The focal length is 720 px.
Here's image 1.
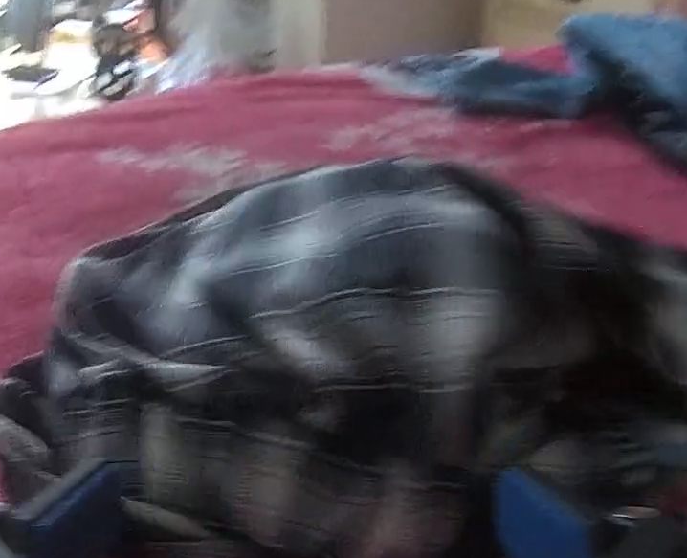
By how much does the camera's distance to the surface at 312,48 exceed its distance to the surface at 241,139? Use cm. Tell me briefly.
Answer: Just about 92.8 cm.
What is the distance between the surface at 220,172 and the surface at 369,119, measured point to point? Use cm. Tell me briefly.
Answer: roughly 13.4 cm
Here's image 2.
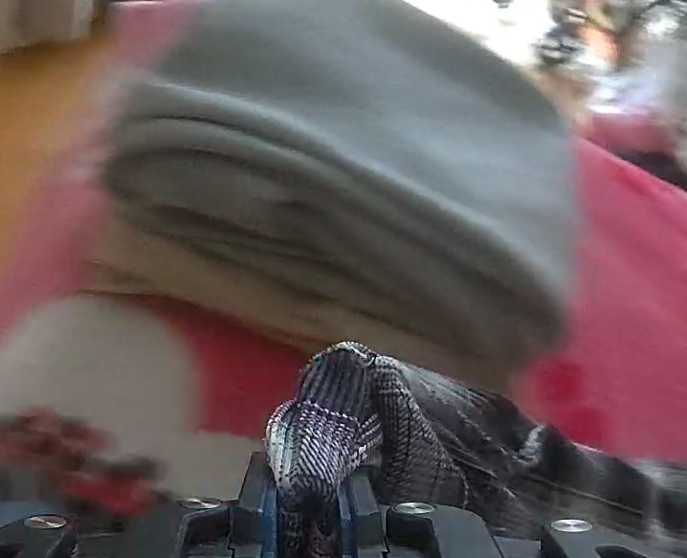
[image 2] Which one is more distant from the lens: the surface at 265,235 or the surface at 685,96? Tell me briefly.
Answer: The surface at 685,96 is deeper.
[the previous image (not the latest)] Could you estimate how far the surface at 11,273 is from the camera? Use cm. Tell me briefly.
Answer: 32.0 cm, roughly.
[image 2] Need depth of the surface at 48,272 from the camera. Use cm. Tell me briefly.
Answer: 30.4 cm, roughly.
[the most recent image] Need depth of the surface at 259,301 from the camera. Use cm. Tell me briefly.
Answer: Roughly 30.1 cm from the viewpoint.
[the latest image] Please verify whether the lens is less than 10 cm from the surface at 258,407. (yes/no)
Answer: no
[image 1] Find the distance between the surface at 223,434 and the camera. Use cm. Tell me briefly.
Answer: About 16.3 cm.
